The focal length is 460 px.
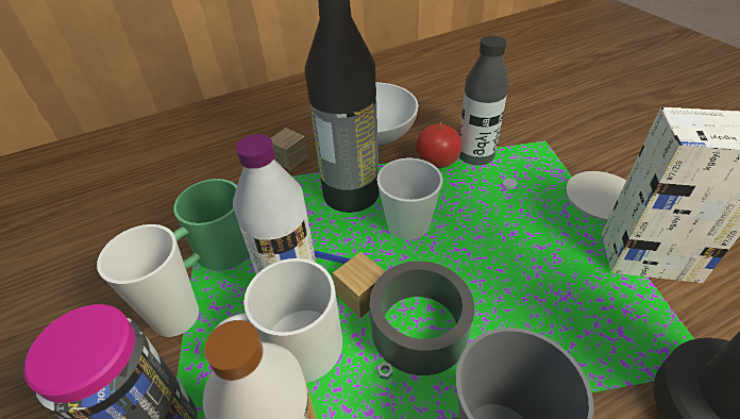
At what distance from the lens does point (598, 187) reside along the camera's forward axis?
60.0 centimetres

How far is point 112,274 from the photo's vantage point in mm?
420

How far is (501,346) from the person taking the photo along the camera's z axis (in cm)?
36.1

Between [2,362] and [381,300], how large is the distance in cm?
38.9

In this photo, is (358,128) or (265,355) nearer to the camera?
(265,355)

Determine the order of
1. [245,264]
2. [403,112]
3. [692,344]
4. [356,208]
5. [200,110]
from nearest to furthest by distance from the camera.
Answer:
[692,344] → [245,264] → [356,208] → [403,112] → [200,110]

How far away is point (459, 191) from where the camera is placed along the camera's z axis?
1.999 feet

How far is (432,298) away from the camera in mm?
493

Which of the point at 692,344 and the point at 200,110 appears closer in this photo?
the point at 692,344

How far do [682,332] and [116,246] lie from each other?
0.55m

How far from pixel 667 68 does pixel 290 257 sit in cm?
76.6

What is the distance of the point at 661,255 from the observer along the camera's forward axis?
47.9cm

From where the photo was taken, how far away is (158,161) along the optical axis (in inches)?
26.83

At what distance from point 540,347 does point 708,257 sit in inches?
9.80

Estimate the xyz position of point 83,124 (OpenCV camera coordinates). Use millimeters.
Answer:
(-469, -138, 732)

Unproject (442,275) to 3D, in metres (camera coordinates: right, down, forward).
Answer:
(0.071, 0.065, 0.457)

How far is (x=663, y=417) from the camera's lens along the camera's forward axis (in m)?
0.40
